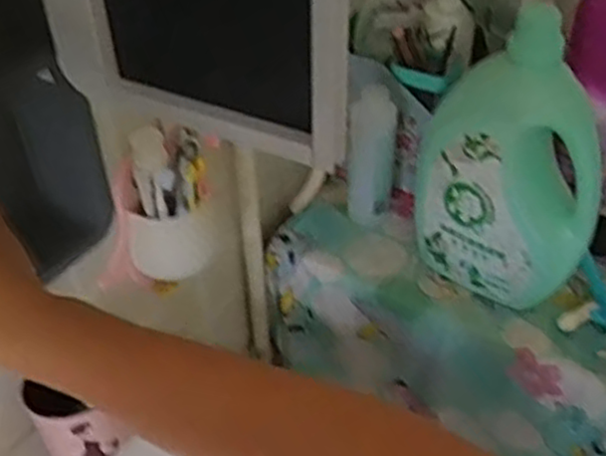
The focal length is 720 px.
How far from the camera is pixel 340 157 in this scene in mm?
455

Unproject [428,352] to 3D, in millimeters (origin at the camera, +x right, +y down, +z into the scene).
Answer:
(169, 168, 965)

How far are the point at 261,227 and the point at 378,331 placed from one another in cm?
21.7

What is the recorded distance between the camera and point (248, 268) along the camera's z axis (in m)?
1.042

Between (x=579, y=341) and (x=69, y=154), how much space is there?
2.085ft

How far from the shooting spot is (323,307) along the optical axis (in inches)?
40.48

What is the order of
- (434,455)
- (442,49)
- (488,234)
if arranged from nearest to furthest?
(434,455) < (488,234) < (442,49)

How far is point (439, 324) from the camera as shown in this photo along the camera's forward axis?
92.6cm

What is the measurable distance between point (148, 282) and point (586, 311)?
53.1 cm

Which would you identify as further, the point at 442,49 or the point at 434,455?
the point at 442,49

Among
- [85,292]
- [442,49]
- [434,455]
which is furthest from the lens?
[442,49]

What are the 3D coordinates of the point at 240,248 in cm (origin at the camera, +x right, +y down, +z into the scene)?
(-8.7, 2.8, 101.2)

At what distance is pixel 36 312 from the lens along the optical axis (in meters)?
0.373

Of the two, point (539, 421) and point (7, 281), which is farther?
point (539, 421)

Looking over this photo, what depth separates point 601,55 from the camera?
0.944 m

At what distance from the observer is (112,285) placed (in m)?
0.800

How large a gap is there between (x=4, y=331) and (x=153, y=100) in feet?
0.654

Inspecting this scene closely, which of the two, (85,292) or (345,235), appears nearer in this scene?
(85,292)

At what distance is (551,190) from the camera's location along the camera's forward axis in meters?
0.811

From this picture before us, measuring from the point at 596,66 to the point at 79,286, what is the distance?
714mm

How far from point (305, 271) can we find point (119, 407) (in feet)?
2.136

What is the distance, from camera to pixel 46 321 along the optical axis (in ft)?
1.220

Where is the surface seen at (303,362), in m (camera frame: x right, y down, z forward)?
(0.002, 0.205, 1.100)
